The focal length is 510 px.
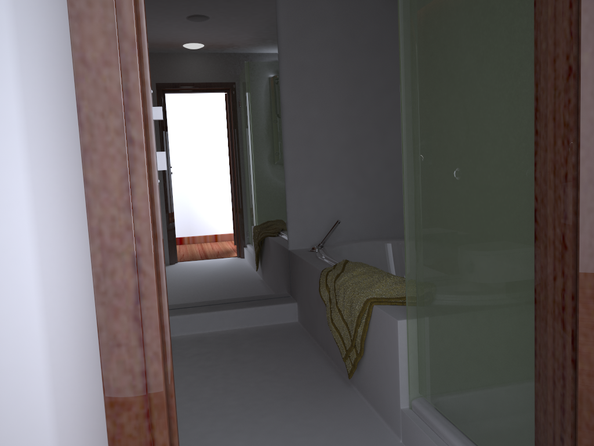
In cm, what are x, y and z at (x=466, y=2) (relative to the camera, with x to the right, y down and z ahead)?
(45, -59, 137)

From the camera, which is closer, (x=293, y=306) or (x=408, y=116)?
(x=408, y=116)

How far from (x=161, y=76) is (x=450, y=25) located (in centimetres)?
220

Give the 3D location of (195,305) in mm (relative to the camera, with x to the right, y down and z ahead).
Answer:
(-668, 541, 3393)

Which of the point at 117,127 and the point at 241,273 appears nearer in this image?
the point at 117,127

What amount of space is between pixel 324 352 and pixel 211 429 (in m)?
0.92

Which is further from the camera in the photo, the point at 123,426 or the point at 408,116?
the point at 408,116

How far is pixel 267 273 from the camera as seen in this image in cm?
349

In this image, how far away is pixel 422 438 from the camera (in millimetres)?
1697

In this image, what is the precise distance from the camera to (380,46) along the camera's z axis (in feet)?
11.6

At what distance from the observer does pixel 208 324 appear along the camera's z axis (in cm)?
326

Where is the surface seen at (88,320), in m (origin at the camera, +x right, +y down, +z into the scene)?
(-0.30, 0.14, 0.73)

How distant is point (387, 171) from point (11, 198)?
314cm

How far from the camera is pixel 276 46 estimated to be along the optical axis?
11.0ft

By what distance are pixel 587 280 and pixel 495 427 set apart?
71cm

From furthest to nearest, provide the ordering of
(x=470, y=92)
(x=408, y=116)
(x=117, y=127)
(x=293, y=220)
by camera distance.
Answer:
(x=293, y=220), (x=408, y=116), (x=470, y=92), (x=117, y=127)

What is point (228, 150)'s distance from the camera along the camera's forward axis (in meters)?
3.35

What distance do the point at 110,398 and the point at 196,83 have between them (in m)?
2.83

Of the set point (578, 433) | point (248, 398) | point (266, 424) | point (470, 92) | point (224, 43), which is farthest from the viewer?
point (224, 43)

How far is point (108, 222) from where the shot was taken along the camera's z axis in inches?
26.7

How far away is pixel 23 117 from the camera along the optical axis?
0.69m

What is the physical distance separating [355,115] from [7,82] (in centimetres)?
303

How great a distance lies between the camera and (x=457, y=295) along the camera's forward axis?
1526 millimetres
